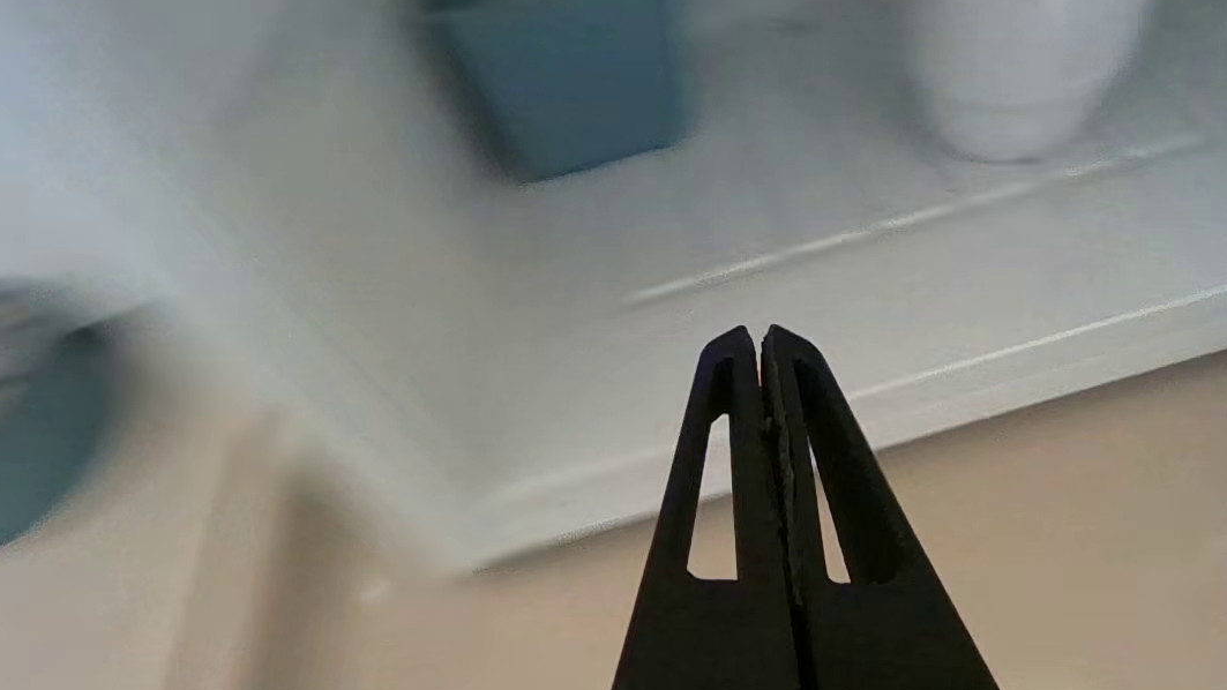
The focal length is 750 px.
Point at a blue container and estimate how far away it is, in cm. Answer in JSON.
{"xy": [562, 49], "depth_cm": 26.2}
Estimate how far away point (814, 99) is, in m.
0.308
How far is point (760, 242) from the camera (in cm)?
27.3
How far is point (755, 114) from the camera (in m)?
0.311
